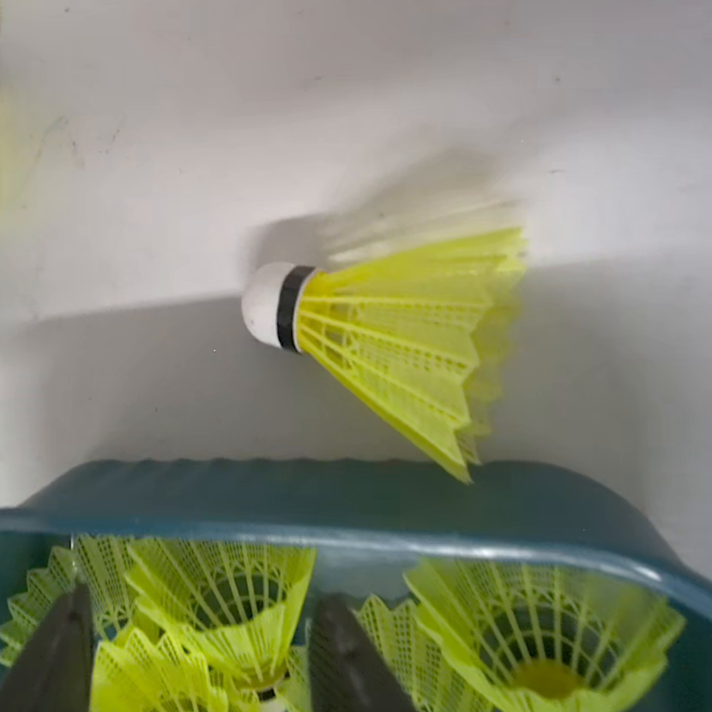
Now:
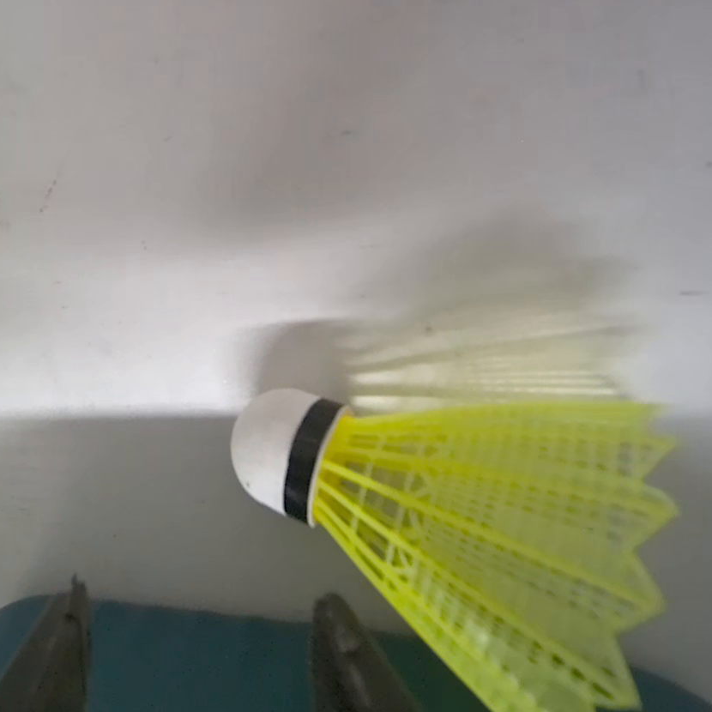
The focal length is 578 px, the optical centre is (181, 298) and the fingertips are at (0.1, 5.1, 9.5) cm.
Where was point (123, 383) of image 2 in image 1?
[163, 279]
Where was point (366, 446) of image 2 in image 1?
[327, 294]
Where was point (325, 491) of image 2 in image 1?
[303, 328]
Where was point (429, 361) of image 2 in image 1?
[382, 239]
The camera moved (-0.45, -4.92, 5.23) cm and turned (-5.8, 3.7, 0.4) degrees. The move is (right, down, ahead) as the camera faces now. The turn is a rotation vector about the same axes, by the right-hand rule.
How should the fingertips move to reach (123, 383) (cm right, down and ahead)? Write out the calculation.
Match in image 1: (163, 279)
Lens distortion: small
Corrected for the turn = (163, 279) rotated by (5.8, -3.7, -0.4) degrees = (125, 220)
Disparity in y = 220 − 383 = -163 px
Pixels from centre = 220 − 298 = -78 px
Depth = (focal length × move down − pixels from centre × move ahead) ÷ disparity = (578 × (-4.92) − (-78) × 5.23) ÷ (-163) = (-2843.76 − (-407.94)) ÷ (-163) = -2435.82 ÷ (-163) = 14.9 cm
Right of the camera = (x − centre x) × depth ÷ focal length = (123 − 181) × 14.9 ÷ 578 = -1.5 cm
Down from the camera = (y − centre y) × depth ÷ focal length = (383 − 298) × 14.9 ÷ 578 = 2.2 cm
From the fingertips = (right, down, depth) − fingertips = (-1.5, 2.2, 14.9) − (0.1, 5.1, 9.5) = (-1.6, -2.9, 5.4) cm
Between the fingers? no
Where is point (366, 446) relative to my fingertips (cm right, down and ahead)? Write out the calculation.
Match in image 1: (327, 294)
Lens distortion: small
Corrected for the turn = (327, 294) rotated by (5.8, -3.7, -0.4) degrees = (288, 235)
Disparity in y = 235 − 446 = -211 px
Pixels from centre = 235 − 298 = -63 px
Depth = (focal length × move down − pixels from centre × move ahead) ÷ disparity = (578 × (-4.92) − (-63) × 5.23) ÷ (-211) = (-2843.76 − (-329.49)) ÷ (-211) = -2514.27 ÷ (-211) = 11.9 cm
Right of the camera ≈ 3.8 cm
Down from the camera ≈ 2.8 cm
From the fingertips = (right, down, depth) − fingertips = (3.8, 2.8, 11.9) − (0.1, 5.1, 9.5) = (3.7, -2.3, 2.4) cm
Between the fingers? no
